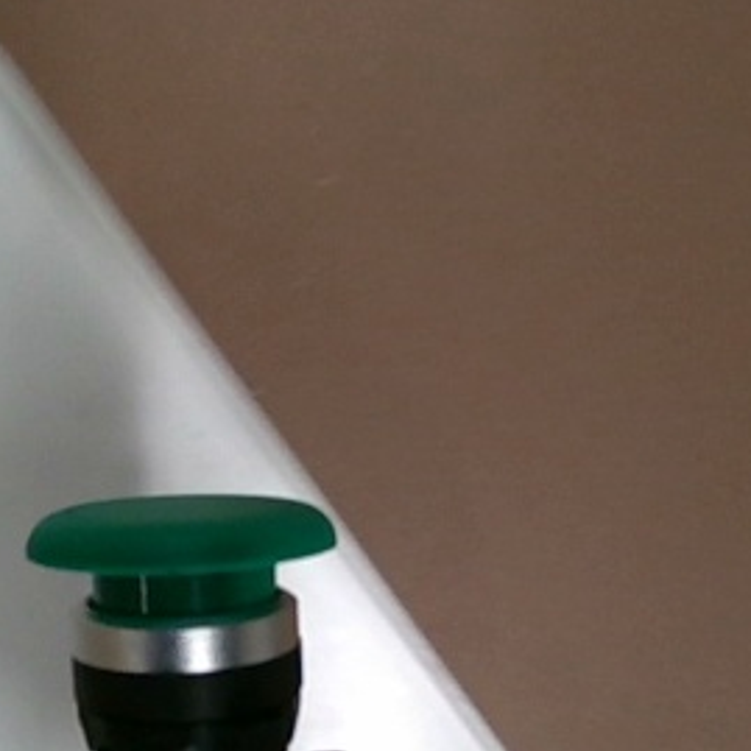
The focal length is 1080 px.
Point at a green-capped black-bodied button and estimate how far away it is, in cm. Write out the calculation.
Position in the image: (171, 556)
Edge pixels: (55, 569), (328, 549)
Size in the image = sqrt((328 - 55)^2 + (569 - 549)^2) = 274 px
True size: about 3.4 cm
Depth = focal length * true size / size in the image = 1080 * 3.4 / 274 = 13.4 cm
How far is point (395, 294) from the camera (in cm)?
25.9
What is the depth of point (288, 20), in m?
0.25
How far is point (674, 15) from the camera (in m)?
0.27
